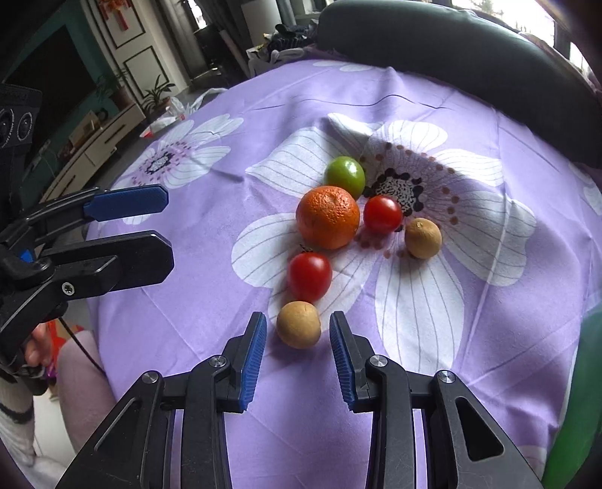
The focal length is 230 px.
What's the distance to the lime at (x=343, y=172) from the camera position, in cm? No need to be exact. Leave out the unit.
16

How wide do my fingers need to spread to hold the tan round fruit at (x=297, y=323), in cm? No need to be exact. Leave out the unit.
2

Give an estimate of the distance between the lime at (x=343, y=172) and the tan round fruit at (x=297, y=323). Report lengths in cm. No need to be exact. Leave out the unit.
11

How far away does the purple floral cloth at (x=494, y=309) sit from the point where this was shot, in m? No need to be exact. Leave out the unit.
0.11

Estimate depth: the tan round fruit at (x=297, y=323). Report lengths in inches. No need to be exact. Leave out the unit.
4

